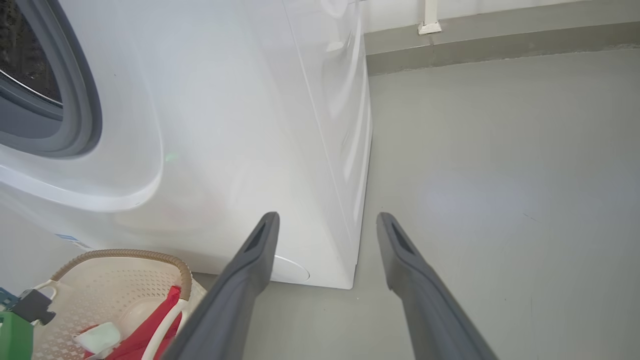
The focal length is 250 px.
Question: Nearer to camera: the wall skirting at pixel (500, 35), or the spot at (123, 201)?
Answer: the spot at (123, 201)

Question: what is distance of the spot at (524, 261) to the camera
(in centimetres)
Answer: 33.3 centimetres

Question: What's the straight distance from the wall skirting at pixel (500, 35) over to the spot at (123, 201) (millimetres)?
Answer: 945 millimetres

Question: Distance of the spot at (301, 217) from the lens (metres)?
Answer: 0.208 metres

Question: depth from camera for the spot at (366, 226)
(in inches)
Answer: 17.3 inches

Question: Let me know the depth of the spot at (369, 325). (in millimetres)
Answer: 323 millimetres

